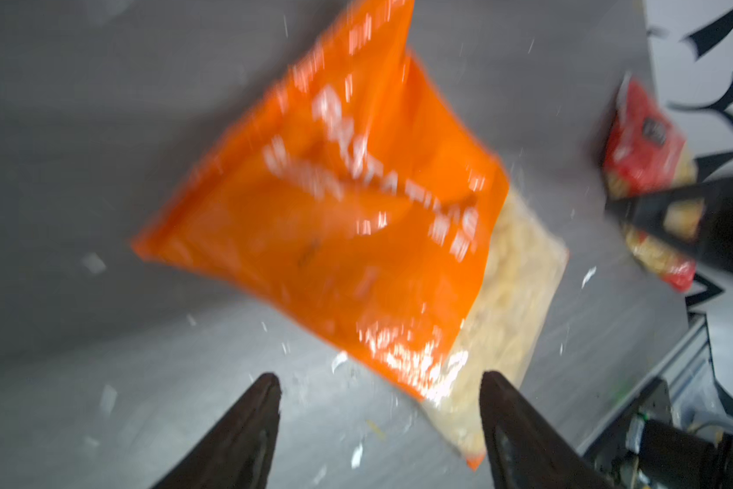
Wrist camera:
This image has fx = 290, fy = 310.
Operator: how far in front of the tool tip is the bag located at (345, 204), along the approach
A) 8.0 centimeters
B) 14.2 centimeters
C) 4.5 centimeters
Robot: A)
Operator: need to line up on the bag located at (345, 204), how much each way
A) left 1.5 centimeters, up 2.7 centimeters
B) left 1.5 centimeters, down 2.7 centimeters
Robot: A)
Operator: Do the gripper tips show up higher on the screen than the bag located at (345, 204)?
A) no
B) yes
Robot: A)
